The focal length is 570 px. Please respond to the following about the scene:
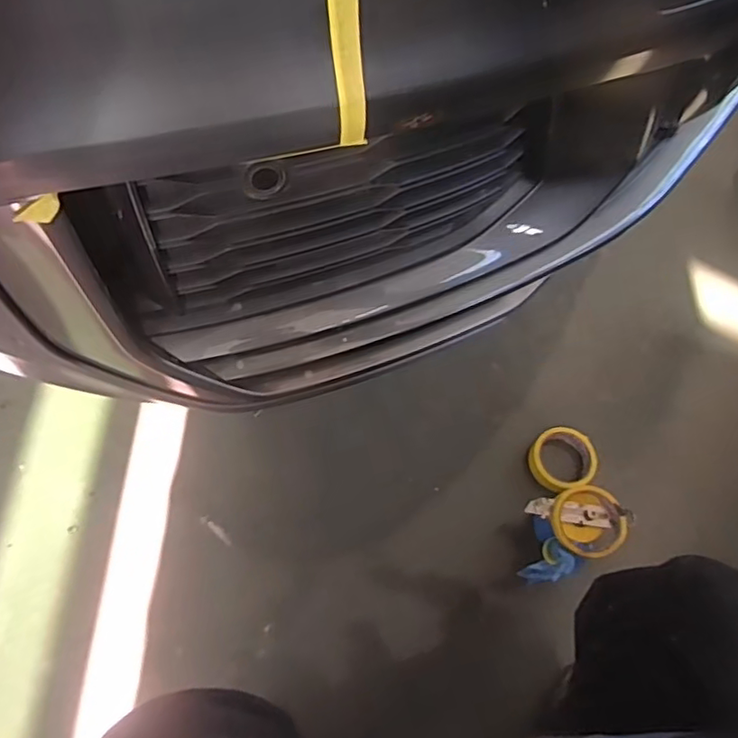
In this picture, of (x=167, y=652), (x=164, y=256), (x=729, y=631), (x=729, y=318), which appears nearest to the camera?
(x=164, y=256)

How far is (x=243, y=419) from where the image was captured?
93.2 cm

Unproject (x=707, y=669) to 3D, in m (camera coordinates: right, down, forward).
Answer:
(0.253, 0.224, 0.429)

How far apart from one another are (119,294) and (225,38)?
208 mm

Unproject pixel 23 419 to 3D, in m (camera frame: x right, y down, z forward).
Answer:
(-0.551, 0.081, 0.918)

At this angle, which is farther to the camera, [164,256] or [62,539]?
[62,539]

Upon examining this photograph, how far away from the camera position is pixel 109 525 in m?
0.823

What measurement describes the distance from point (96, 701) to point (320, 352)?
0.616 meters

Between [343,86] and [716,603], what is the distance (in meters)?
0.451

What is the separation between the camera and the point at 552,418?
0.983 meters

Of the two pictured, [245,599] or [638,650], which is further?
[245,599]

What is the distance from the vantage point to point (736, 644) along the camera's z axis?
42.6cm

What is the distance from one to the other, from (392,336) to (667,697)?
13.76 inches

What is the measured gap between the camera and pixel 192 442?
2.908ft

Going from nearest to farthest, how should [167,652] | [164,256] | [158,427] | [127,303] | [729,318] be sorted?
[164,256], [127,303], [167,652], [158,427], [729,318]

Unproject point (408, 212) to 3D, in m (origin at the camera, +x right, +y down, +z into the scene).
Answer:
(0.027, -0.106, 0.390)

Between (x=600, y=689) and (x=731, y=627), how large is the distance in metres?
0.116

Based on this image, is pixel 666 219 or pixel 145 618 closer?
pixel 145 618

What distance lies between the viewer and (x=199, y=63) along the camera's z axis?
21.5 cm

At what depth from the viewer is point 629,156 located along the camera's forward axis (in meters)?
0.461

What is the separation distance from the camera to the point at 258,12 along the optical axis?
0.663 ft

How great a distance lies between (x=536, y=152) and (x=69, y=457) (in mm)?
772

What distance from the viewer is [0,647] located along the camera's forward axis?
0.748 meters
